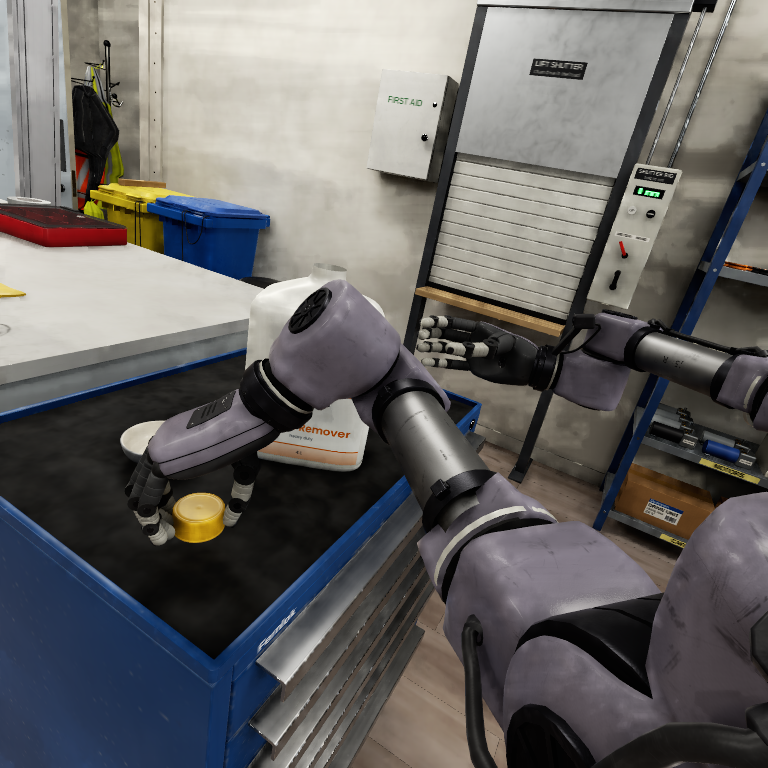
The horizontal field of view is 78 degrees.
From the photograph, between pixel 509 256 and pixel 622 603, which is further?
pixel 509 256

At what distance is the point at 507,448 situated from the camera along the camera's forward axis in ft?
8.812

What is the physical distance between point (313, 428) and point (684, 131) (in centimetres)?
219.9

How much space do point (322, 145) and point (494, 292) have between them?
4.556 feet

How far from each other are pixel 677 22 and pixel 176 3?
2915 millimetres

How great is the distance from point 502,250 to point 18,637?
2166 millimetres

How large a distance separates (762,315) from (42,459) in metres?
2.506

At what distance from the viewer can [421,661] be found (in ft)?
4.476

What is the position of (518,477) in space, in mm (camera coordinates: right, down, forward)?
(688, 478, 2404)

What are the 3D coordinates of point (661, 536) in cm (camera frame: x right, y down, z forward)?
(118.6, 65.2, 200.8)

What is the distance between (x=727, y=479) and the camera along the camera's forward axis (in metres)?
2.217

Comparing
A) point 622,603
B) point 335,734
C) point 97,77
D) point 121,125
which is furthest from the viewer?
point 121,125

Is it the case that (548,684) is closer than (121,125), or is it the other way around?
(548,684)

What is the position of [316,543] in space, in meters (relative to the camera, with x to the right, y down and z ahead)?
(-0.072, 0.170, 0.500)

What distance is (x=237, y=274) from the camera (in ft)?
9.620

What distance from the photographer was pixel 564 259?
211.4cm

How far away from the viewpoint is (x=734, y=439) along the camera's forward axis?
82.88 inches

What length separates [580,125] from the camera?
193.7 centimetres

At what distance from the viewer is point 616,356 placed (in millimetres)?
584

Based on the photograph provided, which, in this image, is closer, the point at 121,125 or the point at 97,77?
the point at 97,77

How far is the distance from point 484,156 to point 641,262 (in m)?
0.834

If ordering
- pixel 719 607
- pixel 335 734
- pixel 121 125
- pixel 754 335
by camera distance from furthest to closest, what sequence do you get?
pixel 121 125 → pixel 754 335 → pixel 335 734 → pixel 719 607

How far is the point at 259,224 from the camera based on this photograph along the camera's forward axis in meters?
2.909
